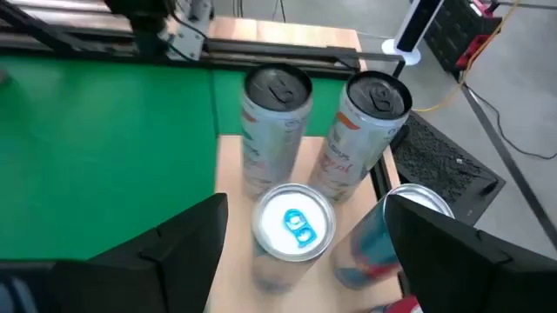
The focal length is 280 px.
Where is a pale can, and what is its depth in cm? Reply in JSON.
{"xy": [277, 83], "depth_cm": 22.4}
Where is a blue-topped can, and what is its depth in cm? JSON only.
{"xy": [292, 222], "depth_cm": 18.2}
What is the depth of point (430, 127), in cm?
87.8
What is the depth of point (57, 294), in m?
0.035
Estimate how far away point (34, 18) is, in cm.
43.7
